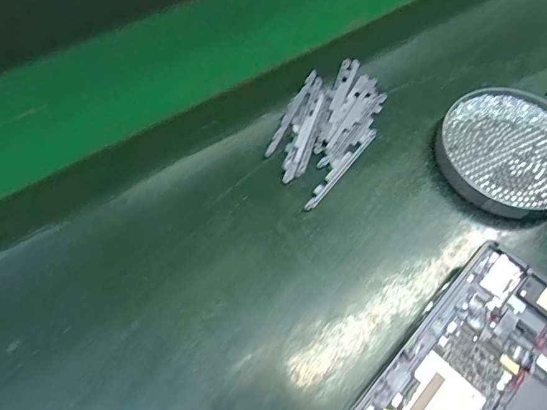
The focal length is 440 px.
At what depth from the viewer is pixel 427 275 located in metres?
0.316

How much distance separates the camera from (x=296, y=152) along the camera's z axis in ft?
1.157

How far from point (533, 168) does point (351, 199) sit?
15.1 cm

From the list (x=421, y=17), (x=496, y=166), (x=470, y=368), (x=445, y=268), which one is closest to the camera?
(x=470, y=368)

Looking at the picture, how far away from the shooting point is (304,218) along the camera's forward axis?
1.083ft

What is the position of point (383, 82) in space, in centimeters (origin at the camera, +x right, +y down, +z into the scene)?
(9.8, -11.0, 39.1)

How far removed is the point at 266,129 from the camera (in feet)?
1.182

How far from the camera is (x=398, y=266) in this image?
31.8 centimetres

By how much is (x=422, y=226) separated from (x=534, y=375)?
12.0cm

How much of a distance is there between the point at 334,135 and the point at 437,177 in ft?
0.297

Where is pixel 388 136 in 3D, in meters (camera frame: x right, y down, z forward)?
(0.099, -0.058, 0.373)

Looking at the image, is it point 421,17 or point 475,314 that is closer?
point 475,314

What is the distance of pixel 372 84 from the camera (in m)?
0.386

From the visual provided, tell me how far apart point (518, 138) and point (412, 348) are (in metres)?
0.212

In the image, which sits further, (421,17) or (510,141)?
(421,17)

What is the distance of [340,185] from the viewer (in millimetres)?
342

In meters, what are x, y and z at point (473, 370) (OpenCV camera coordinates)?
(0.119, 0.099, 0.260)

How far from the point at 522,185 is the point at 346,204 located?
0.462 ft

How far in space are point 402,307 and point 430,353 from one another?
0.149 ft

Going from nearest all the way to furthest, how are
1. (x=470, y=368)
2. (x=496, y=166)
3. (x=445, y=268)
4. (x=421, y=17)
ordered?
(x=470, y=368) → (x=445, y=268) → (x=496, y=166) → (x=421, y=17)

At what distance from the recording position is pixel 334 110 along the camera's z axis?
0.368 m

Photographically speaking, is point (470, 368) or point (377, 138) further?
point (377, 138)

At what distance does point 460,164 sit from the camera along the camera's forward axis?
0.350 m
